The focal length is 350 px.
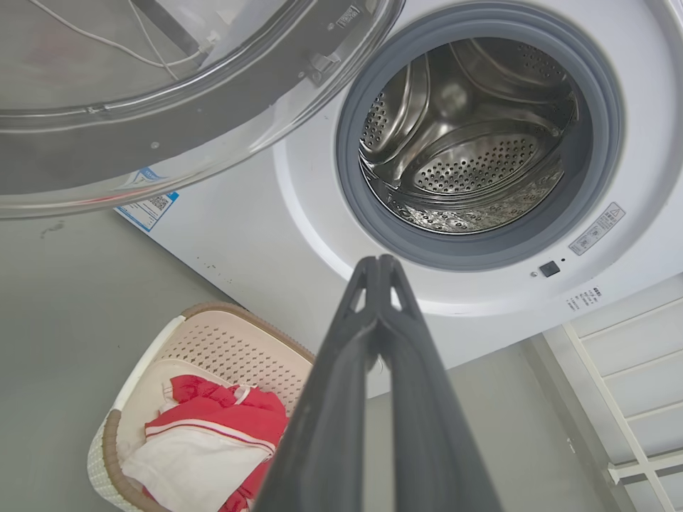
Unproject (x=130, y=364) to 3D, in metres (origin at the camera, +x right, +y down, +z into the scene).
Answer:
(-0.291, 0.150, 0.518)

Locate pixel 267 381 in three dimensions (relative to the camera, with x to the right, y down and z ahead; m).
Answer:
(-0.117, 0.201, 0.583)

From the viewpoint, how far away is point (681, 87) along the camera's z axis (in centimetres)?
31.0

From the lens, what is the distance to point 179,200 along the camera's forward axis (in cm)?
54.3

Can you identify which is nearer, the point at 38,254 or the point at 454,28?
the point at 454,28

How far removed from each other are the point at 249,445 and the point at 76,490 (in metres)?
0.190

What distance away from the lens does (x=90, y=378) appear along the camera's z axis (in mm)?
484

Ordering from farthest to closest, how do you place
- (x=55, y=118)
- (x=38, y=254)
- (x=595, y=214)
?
(x=38, y=254), (x=595, y=214), (x=55, y=118)

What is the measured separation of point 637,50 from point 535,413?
144.0cm

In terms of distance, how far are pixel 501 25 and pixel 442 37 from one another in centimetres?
6.1

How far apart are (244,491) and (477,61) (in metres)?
0.805

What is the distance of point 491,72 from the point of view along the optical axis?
65.8 centimetres

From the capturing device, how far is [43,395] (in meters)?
0.445

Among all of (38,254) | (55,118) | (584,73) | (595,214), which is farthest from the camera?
(38,254)

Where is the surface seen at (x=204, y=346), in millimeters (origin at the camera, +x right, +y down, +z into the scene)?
(-198, 132, 536)

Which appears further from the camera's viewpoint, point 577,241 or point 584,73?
point 577,241

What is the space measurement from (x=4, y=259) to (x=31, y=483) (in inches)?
10.92

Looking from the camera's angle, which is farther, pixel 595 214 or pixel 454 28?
pixel 595 214

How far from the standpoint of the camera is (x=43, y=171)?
24.3cm

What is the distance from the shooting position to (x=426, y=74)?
70.3cm

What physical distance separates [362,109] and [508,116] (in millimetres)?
445

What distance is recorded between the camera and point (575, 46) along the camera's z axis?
32.3 centimetres

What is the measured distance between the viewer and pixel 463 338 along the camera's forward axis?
22.93 inches
